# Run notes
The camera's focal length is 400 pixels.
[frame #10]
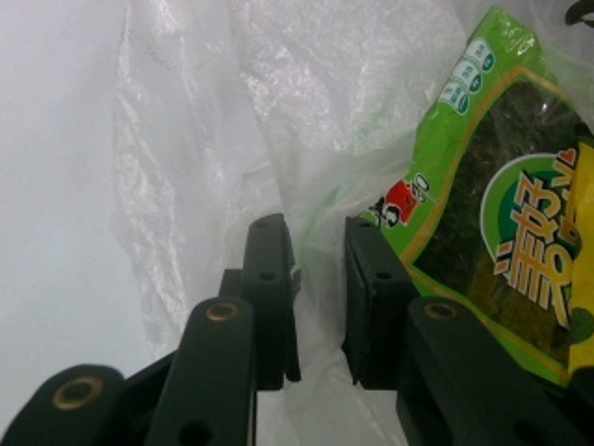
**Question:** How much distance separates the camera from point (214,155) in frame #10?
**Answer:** 12.9 cm

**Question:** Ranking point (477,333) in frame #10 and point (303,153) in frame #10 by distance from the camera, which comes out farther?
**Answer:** point (303,153) in frame #10

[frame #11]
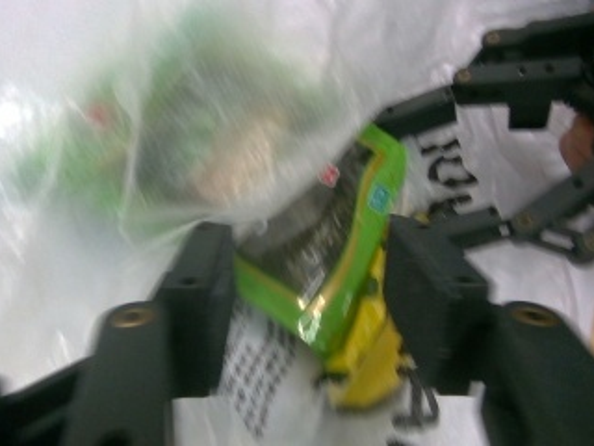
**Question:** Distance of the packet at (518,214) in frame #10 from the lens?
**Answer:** 11.6 cm

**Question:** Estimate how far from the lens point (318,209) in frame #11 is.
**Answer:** 17.1 cm

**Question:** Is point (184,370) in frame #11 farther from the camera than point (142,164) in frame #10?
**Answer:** nope

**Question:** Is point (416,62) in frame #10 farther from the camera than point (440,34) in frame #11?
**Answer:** nope

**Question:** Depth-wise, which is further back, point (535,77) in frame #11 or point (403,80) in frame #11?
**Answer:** point (403,80) in frame #11

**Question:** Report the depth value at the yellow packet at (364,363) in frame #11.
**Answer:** 15.6 cm

